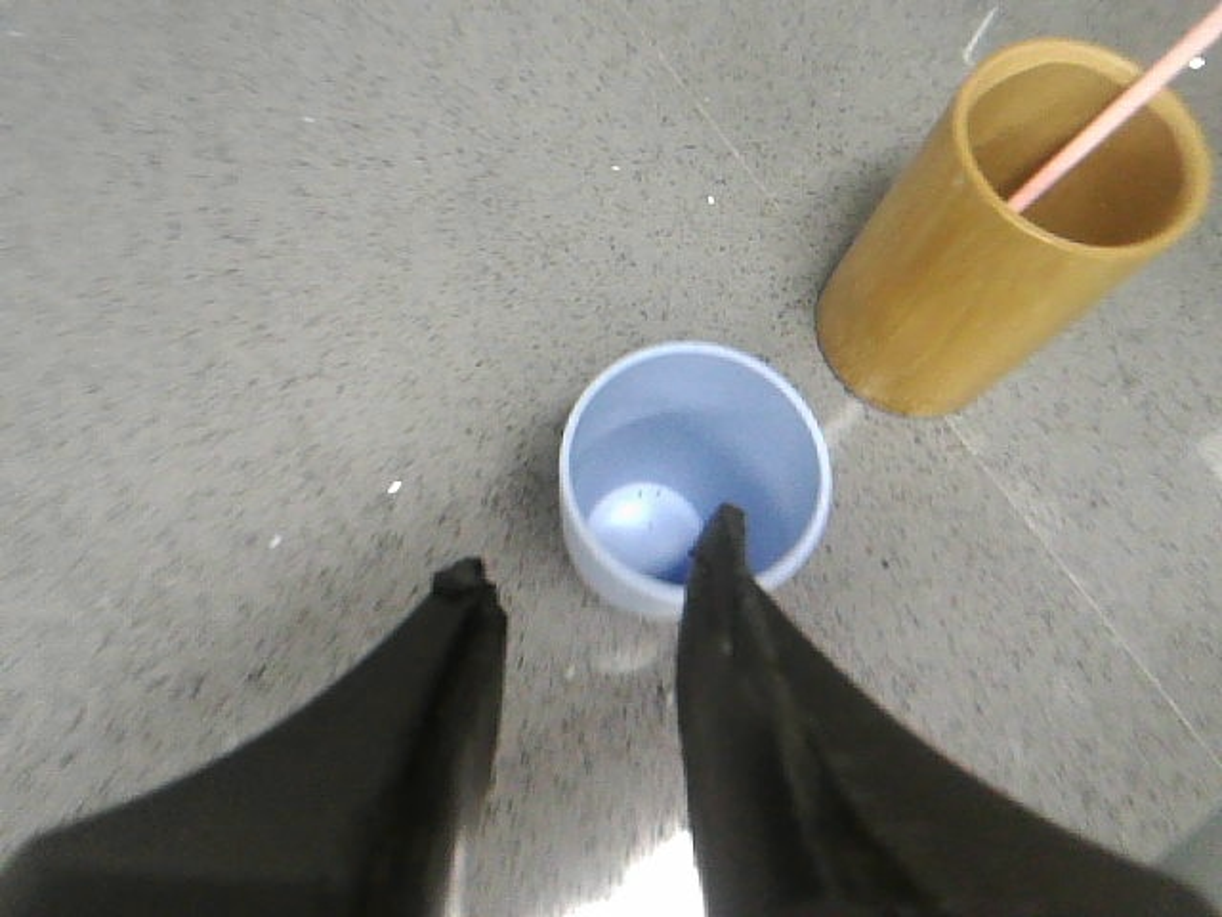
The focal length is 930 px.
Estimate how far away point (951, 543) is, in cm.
37.6
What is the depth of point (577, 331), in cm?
39.4
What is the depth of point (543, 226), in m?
0.410
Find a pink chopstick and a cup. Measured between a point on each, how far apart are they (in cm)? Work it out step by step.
Pink chopstick: at (1117, 119), depth ≈ 29.8 cm
Cup: at (951, 285), depth ≈ 31.0 cm
Offset in the image plane ≈ 6.9 cm
Depth offset = 31.0 - 29.8 = 1.2 cm
Straight-line distance = √(offset in the image plane² + depth offset²) = √(6.9² + 1.2²) = 7.0 cm
